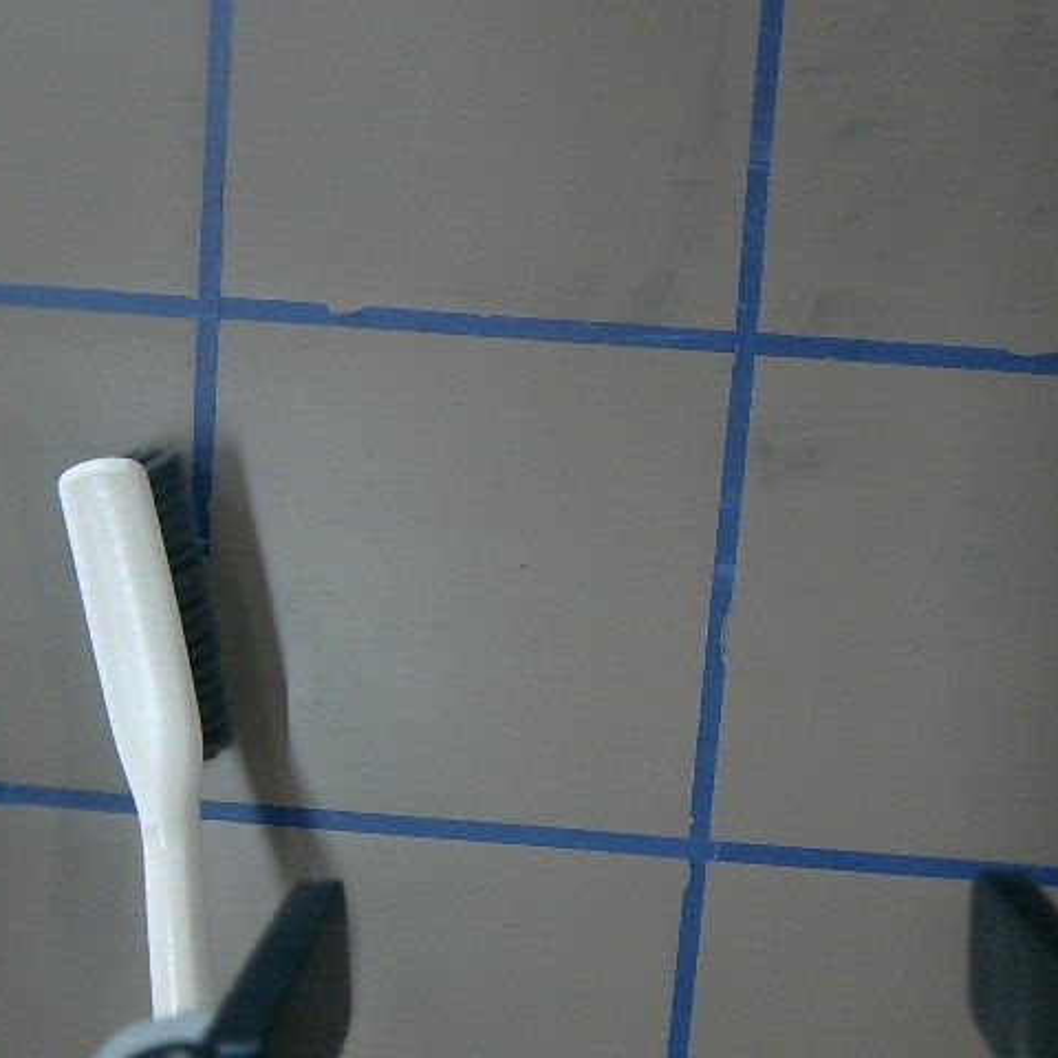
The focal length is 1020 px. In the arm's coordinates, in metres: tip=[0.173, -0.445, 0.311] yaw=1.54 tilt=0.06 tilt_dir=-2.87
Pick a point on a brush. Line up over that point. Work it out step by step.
Brush: pixel (128, 516)
Going straight down, the gripper lands at: (622, 625)
Gap right in the image ≈ -0.203 m
Gap up in the image ≈ 0.057 m
Image right, in the arm's axes = (cos(yaw), sin(yaw)) = (cos(1.54), sin(1.54)) = (0.031, 1.000)
Image up, in the arm's axes = (-sin(yaw), cos(yaw)) = (-1.000, 0.031)
Move = gap right × image right + gap up × image up = -0.203 × (0.031, 1.000) + 0.057 × (-1.000, 0.031) = (-0.063, -0.201) m
Target = tip + move = (0.173, -0.445) + (-0.063, -0.201) = (0.110, -0.646) m
Length of the move = √((-0.063)² + (-0.201)²) = 0.211 m
Lined up before moving (within 0.02 m)? 0.211 ≥ 0.02, so no
